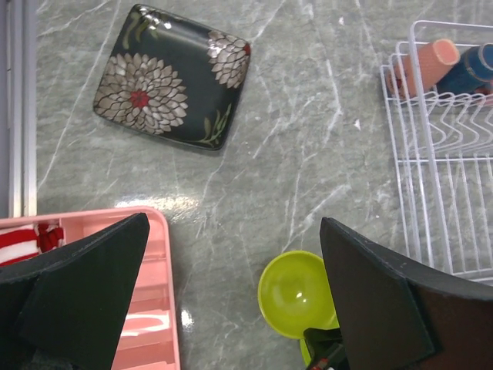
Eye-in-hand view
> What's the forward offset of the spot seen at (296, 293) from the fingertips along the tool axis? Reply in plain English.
Close to 3.0 inches.
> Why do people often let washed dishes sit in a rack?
So they can drain and air-dry
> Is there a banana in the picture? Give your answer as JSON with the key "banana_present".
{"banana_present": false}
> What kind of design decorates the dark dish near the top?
Large flowers with many petals
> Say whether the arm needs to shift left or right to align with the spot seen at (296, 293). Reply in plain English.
It's right for the spot seen at (296, 293).
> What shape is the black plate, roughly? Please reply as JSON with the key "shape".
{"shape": "square with rounded corners"}
